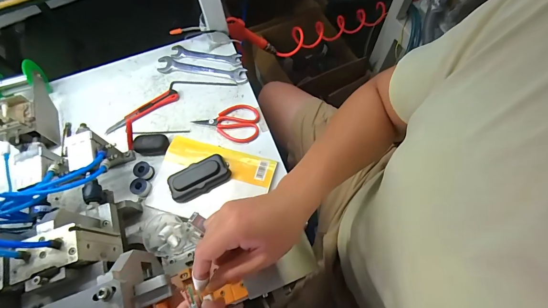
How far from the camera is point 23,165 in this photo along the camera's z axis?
17.03 inches

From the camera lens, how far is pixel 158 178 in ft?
1.694

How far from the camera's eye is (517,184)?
0.194 meters

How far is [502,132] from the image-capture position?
209 mm

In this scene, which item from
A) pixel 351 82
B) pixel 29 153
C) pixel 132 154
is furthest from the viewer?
pixel 351 82

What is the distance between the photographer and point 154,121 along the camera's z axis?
22.46 inches

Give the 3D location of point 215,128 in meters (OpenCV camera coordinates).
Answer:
(-0.115, -0.050, 0.559)

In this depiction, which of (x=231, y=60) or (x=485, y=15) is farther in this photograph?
(x=231, y=60)

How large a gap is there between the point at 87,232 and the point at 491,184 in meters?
0.395

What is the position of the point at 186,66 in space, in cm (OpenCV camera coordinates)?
(-18.8, -18.8, 61.6)

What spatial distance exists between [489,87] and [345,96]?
0.825m

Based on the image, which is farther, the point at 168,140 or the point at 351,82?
the point at 351,82

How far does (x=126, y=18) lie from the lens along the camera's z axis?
1344mm

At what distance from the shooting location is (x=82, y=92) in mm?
603

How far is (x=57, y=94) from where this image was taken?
1.972 ft

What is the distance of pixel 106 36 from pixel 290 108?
1238 mm

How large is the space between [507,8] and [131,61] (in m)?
0.650

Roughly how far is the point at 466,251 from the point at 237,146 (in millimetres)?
399

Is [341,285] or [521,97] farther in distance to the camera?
[341,285]

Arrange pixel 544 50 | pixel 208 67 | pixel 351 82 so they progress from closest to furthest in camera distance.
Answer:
1. pixel 544 50
2. pixel 208 67
3. pixel 351 82

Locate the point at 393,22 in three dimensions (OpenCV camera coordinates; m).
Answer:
(0.393, -0.432, 0.941)

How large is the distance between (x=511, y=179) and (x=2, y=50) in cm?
213.0

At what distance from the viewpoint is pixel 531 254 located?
18.2 centimetres
